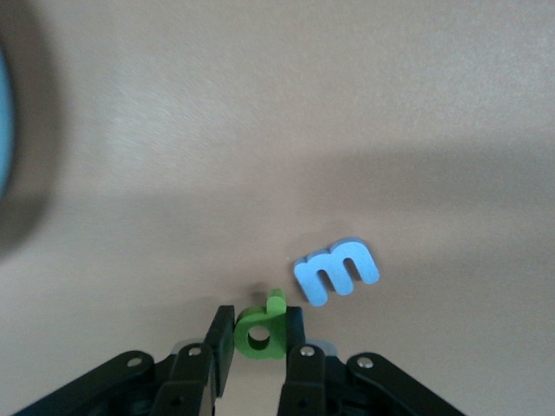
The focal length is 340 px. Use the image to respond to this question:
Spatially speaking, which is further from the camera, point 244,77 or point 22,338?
point 22,338

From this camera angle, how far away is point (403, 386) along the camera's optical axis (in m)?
0.10

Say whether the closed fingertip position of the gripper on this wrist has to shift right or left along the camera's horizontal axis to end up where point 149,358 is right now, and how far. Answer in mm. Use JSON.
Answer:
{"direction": "left", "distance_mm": 34}

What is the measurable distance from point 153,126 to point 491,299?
18.7cm

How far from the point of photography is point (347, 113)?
0.15m

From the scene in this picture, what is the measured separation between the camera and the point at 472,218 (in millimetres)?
158

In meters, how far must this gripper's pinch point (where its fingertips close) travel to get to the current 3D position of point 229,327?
0.03

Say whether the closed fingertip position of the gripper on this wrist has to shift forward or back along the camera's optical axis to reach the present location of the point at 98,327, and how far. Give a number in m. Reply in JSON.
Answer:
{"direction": "forward", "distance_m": 0.025}

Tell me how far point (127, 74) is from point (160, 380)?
5.36 inches

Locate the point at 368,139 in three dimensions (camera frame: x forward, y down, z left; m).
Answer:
(0.156, -0.033, -0.041)

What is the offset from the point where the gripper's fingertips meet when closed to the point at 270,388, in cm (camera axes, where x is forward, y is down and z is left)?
(2.2, 3.7, -0.5)

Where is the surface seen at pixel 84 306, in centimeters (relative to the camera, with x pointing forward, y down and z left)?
(18.8, 5.3, 11.0)

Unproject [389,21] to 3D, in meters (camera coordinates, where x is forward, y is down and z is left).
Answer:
(0.145, -0.083, -0.048)

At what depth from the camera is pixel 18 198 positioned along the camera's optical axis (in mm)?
178

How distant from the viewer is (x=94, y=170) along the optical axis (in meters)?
0.17

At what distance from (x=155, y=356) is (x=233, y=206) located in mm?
100

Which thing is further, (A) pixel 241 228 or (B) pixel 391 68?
(A) pixel 241 228

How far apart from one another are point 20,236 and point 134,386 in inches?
5.19

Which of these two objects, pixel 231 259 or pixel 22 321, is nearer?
pixel 231 259

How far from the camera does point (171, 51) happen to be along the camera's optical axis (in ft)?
0.51

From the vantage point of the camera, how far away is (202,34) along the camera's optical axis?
0.504 feet

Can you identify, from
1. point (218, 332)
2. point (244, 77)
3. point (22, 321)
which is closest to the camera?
point (218, 332)

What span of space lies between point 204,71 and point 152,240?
8.9 cm

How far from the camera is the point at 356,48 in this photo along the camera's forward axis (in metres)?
0.15

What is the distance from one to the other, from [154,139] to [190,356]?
0.10 m

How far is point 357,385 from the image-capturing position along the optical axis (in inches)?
4.11

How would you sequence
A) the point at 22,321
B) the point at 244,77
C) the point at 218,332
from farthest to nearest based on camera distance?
1. the point at 22,321
2. the point at 244,77
3. the point at 218,332
